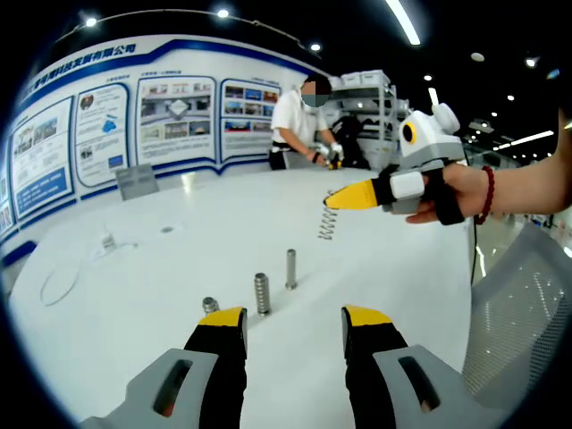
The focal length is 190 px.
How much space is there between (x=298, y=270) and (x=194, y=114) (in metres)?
2.188

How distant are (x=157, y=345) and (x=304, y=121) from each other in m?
1.604

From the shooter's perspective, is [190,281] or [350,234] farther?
[350,234]

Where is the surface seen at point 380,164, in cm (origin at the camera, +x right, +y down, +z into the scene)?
(113.5, -68.4, 214.2)

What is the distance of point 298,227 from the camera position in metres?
0.441

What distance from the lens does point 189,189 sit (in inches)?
30.85

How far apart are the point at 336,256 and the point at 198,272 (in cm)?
23.6

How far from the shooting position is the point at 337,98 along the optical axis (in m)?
2.481

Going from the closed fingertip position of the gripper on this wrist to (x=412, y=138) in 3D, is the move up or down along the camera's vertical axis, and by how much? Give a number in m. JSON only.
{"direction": "up", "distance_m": 0.154}

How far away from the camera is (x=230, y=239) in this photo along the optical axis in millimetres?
377

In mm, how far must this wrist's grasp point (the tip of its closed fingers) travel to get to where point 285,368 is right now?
87

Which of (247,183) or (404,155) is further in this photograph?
(247,183)

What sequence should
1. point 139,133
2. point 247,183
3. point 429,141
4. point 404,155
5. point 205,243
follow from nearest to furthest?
point 429,141
point 404,155
point 205,243
point 247,183
point 139,133

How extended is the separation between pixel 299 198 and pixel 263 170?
7.012 feet

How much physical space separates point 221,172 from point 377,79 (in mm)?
2323

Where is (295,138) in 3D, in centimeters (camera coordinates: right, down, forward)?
(3.7, -62.3, 136.7)

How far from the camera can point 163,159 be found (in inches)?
64.52

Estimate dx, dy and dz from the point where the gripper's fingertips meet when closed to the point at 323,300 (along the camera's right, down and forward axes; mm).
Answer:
(40, 48, 112)

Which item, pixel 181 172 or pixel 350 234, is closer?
pixel 350 234

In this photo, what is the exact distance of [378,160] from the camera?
2.143m

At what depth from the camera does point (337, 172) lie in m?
1.339

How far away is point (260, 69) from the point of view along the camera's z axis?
2.011m

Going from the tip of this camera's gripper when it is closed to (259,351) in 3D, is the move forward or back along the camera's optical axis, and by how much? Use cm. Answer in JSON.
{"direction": "forward", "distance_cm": 4.1}

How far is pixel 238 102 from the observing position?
2016mm

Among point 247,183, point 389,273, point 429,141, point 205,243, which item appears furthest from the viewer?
point 247,183

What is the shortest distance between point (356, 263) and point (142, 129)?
2.183 m

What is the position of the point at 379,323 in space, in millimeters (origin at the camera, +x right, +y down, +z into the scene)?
(45, 54, 78)
